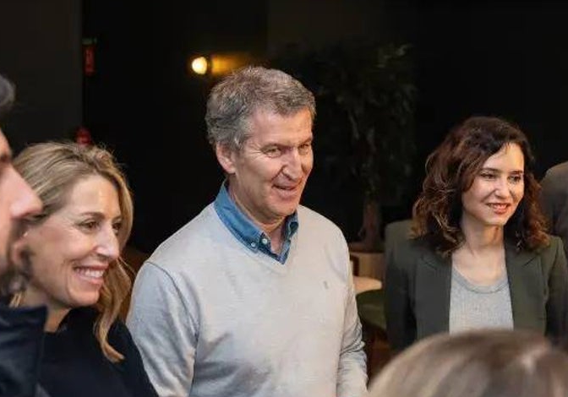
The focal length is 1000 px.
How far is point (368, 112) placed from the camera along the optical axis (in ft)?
24.0

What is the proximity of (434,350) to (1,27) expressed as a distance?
35.3 feet

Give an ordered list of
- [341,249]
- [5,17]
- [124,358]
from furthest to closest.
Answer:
[5,17] > [341,249] > [124,358]

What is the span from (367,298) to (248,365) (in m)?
3.79

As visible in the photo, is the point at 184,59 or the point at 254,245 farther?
the point at 184,59

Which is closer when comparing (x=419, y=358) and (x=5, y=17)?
(x=419, y=358)

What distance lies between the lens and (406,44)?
26.8 feet

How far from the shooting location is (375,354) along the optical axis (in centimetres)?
665

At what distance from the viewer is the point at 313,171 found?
780cm

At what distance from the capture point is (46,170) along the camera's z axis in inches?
72.9

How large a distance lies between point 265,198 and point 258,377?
1.26ft

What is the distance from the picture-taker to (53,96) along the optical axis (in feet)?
37.1

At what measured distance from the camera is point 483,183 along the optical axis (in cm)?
264

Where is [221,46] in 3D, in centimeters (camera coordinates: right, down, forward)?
(-53, -131, 876)

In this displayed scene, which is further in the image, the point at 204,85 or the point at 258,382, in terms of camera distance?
the point at 204,85

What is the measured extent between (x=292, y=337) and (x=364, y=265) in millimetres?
5274

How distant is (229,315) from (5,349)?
862 mm

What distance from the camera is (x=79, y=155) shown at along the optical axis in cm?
190

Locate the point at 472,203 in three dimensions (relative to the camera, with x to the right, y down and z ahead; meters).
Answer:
(0.51, 0.01, 2.67)

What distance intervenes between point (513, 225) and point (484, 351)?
1.89m

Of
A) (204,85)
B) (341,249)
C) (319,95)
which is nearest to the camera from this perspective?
(341,249)

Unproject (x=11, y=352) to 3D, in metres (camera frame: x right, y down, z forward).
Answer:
(-0.34, 0.19, 1.30)

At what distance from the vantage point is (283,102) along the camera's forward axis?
7.22ft
